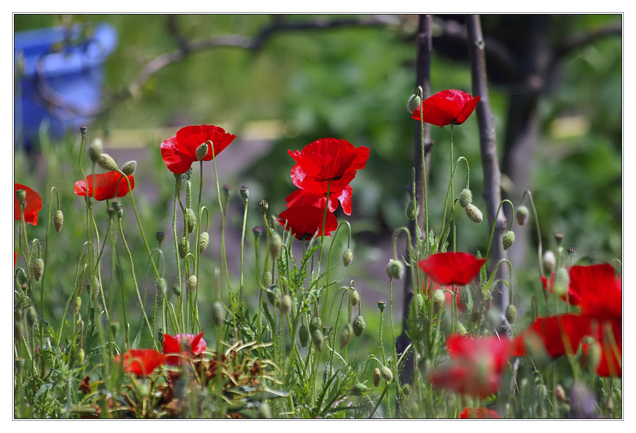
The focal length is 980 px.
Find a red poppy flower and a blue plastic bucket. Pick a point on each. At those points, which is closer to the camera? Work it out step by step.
Red poppy flower: pixel (473, 365), depth: about 76.8 cm
Blue plastic bucket: pixel (59, 78), depth: about 257.6 cm
Compare the depths: 76.8 < 257.6
Closer: red poppy flower
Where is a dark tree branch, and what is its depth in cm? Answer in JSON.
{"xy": [489, 155], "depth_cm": 116.0}
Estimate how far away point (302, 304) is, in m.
0.999
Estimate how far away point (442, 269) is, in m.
0.867
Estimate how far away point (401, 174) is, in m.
3.173
